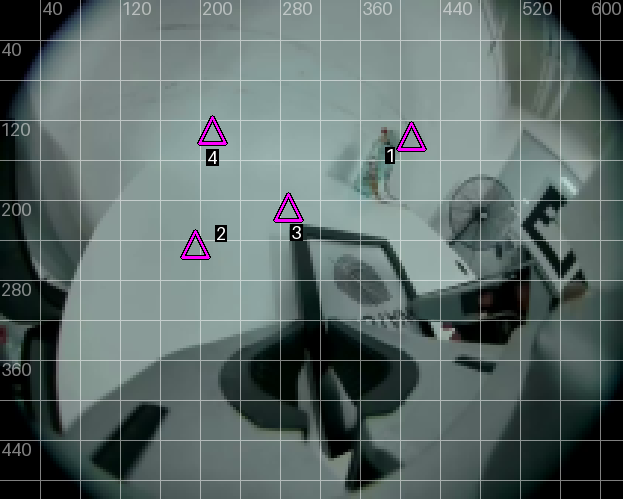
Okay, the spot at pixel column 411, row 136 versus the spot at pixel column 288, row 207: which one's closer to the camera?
The spot at pixel column 288, row 207.
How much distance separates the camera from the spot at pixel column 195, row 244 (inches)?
5.5 inches.
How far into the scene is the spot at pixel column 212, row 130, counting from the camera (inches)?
9.4 inches.
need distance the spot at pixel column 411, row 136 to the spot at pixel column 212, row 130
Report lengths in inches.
28.6 inches.
